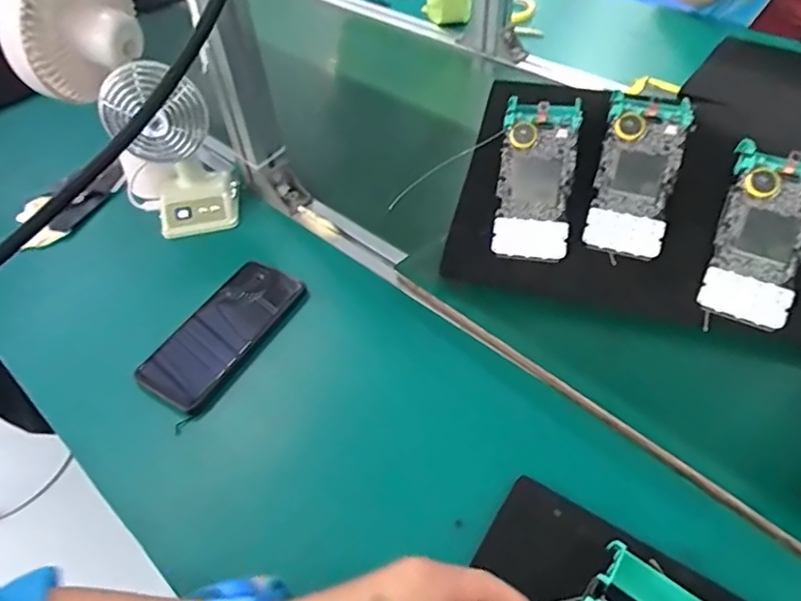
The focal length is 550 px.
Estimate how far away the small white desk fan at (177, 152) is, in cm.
55.2
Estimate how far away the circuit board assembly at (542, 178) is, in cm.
51.3
